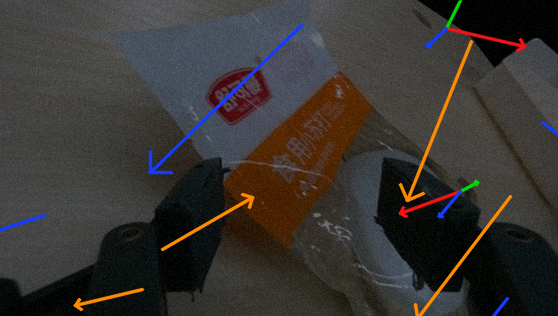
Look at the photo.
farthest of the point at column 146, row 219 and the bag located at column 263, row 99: The bag located at column 263, row 99.
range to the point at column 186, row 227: 66 millimetres.
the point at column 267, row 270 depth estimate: 132 millimetres.
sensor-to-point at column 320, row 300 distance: 135 millimetres.
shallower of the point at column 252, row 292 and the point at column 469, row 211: The point at column 469, row 211.
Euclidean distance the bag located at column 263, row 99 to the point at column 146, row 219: 76 millimetres.
